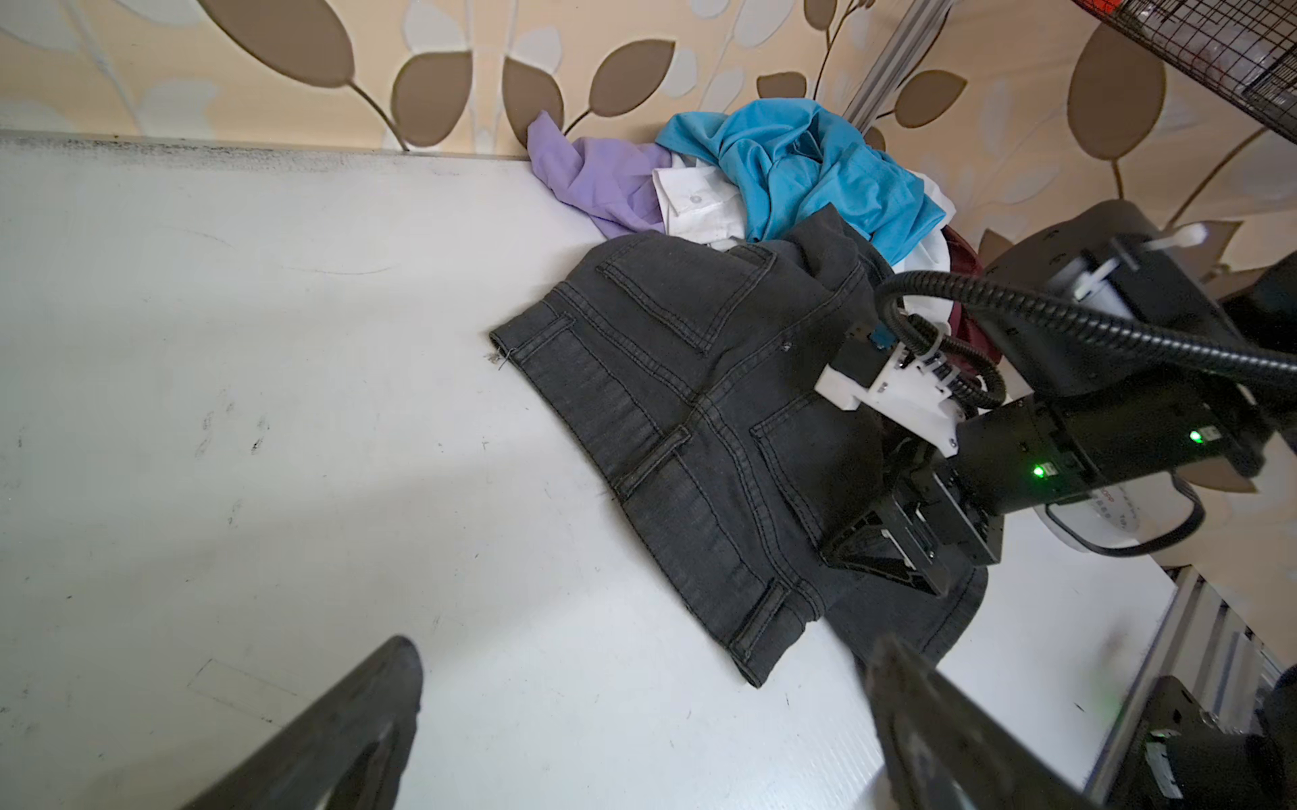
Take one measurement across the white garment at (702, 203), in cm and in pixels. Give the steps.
Actual span ≈ 11.1 cm
Edges: (655, 189), (746, 216)
Span in the image = sqrt((746 - 655)^2 + (216 - 189)^2) = 95 px
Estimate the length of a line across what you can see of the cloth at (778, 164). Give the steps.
Actual span ≈ 27.3 cm
Edges: (713, 112), (897, 260)
Span in the image = sqrt((897 - 713)^2 + (260 - 112)^2) = 236 px
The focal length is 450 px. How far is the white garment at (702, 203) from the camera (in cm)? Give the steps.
Distance from the camera = focal length * actual span / span in the image = 450 * 11.1 / 95 = 52.6 cm
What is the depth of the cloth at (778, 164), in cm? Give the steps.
Distance from the camera = focal length * actual span / span in the image = 450 * 27.3 / 236 = 52.1 cm
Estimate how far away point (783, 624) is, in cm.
32.0
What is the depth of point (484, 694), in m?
0.24
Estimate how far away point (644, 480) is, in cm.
33.7
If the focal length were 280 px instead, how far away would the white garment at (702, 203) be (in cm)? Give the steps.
Distance from the camera = focal length * actual span / span in the image = 280 * 11.1 / 95 = 32.7 cm
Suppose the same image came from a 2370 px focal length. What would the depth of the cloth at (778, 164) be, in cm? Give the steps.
Distance from the camera = focal length * actual span / span in the image = 2370 * 27.3 / 236 = 274.2 cm
